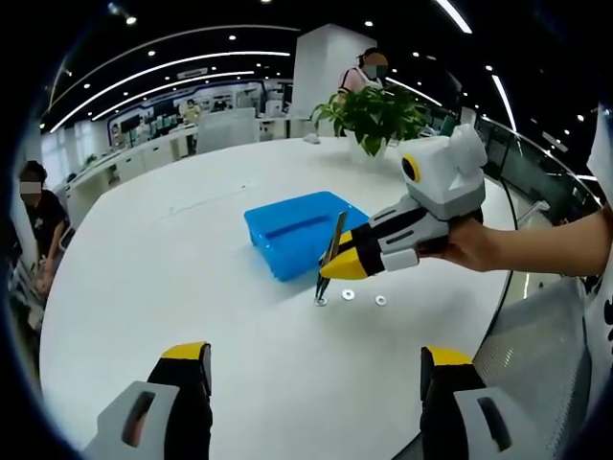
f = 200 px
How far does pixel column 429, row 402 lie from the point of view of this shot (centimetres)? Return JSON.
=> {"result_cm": 5.3}
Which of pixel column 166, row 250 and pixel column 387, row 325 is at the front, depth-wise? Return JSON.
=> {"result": "pixel column 387, row 325"}
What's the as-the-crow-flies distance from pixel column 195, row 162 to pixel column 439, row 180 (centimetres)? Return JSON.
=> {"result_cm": 88.2}
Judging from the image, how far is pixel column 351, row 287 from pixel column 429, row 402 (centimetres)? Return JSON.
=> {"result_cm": 21.9}
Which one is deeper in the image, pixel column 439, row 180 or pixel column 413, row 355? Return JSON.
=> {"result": "pixel column 413, row 355"}
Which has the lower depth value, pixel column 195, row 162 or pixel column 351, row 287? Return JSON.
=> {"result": "pixel column 351, row 287"}
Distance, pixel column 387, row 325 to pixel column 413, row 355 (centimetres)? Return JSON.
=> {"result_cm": 5.2}
